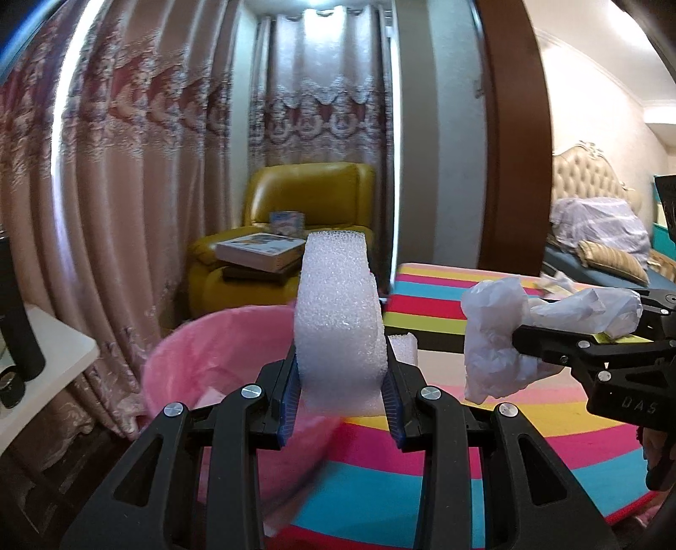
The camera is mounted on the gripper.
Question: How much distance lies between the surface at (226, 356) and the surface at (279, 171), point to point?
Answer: 150.8 cm

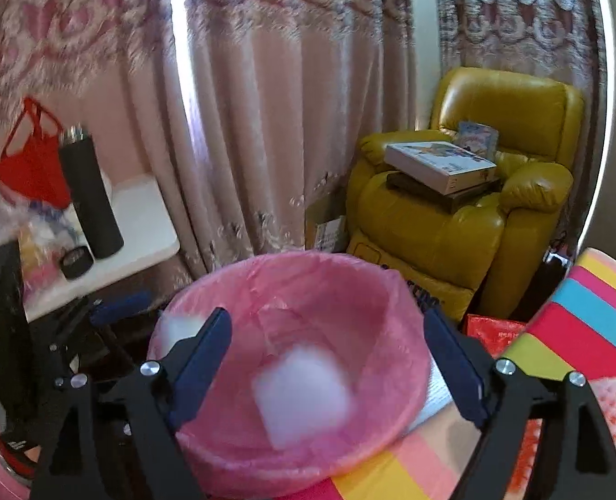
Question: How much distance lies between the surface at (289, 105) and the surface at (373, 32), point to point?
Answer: 59.7 cm

